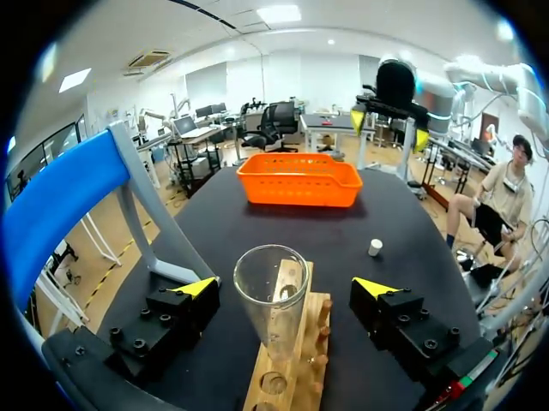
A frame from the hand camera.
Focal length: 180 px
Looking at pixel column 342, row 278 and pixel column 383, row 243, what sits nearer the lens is pixel column 342, row 278.
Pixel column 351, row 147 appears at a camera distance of 3.52 m.
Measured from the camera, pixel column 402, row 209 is 0.41 m away.
